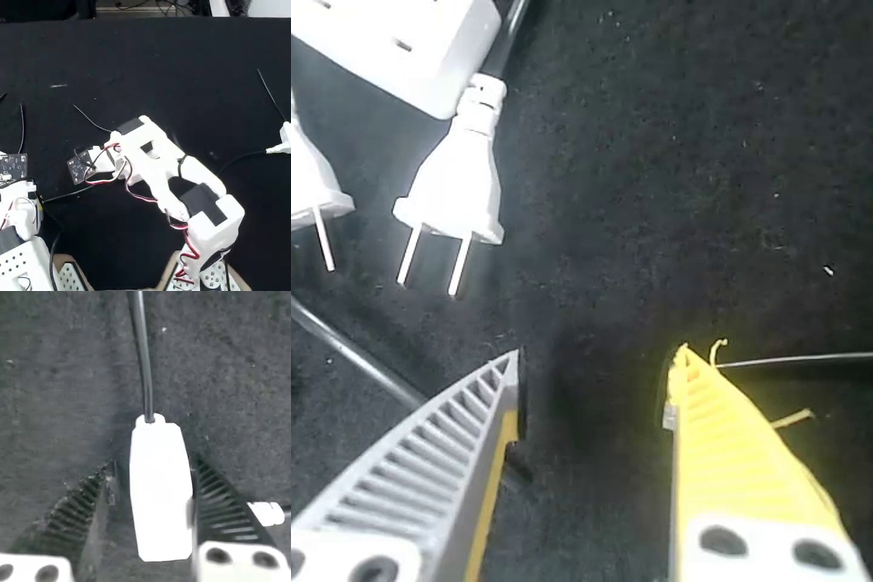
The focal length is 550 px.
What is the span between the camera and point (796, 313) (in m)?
0.124

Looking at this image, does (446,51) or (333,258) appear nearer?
(446,51)

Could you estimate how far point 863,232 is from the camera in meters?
0.122

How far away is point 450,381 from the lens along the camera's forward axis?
137 mm

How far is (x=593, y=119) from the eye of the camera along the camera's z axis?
131 mm

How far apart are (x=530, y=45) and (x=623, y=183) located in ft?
0.135

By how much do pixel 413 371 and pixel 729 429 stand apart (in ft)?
0.260

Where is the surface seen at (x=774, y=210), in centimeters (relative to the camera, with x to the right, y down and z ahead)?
(4.3, -1.8, 12.5)

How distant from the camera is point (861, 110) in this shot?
0.400 ft

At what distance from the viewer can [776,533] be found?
75mm

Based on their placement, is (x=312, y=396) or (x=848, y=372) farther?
(x=312, y=396)

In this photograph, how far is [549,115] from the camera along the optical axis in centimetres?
13.3

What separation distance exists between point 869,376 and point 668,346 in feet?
0.141

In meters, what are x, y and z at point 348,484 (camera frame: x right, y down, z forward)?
(-0.032, 0.027, 0.077)

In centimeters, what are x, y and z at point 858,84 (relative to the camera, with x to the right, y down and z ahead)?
(6.1, -4.6, 12.2)

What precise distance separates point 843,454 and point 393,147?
128mm

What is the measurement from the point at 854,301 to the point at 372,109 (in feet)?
0.407

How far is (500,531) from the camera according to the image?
135 millimetres

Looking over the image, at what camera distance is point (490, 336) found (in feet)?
0.444

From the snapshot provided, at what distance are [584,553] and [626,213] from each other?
0.080 meters
